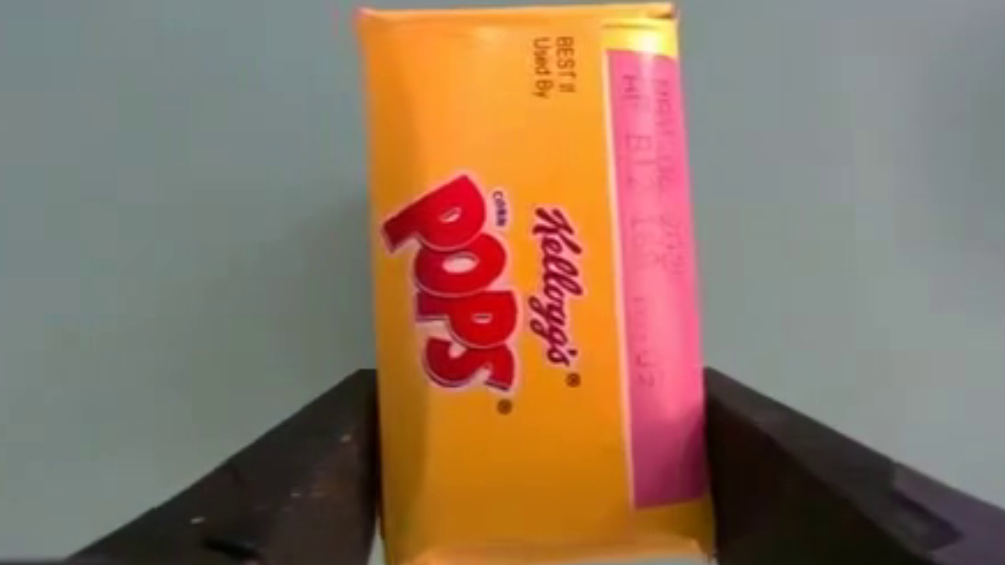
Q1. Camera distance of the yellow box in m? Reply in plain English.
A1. The camera sees the yellow box at a depth of 0.087 m.

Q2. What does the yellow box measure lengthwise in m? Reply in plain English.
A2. Based on the photo, the length of the yellow box is estimated at 0.065 m.

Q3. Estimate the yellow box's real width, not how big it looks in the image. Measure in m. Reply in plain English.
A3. The real-world width of the yellow box is close to 0.039 m.

